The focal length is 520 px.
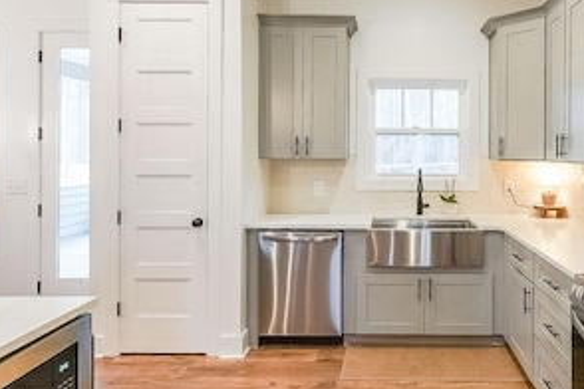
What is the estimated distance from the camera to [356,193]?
4458mm

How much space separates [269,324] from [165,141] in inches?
59.0

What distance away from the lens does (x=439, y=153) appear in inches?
172

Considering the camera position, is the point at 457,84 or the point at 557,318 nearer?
the point at 557,318

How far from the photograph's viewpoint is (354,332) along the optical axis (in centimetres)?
388

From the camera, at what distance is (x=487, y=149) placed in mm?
4197

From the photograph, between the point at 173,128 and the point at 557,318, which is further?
the point at 173,128

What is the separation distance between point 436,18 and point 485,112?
2.98 ft

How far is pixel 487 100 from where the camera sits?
4209 millimetres

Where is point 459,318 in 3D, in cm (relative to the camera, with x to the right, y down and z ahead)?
(124, 90, 369)

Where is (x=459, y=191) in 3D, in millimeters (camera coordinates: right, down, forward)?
(1471, -28, 4329)

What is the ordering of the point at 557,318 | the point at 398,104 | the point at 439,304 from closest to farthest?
1. the point at 557,318
2. the point at 439,304
3. the point at 398,104

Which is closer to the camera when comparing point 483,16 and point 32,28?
point 483,16

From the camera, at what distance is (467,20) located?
4214 millimetres

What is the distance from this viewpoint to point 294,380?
3435mm

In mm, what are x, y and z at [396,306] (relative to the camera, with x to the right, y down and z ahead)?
(790, 817, 3791)

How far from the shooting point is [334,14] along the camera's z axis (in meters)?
4.35

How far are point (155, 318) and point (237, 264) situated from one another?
0.69 meters

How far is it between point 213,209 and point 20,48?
2.49 m

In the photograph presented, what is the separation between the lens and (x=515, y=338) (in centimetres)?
327

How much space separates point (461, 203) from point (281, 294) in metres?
1.71

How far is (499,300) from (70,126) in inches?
154

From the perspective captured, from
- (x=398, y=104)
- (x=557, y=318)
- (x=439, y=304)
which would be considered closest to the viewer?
(x=557, y=318)
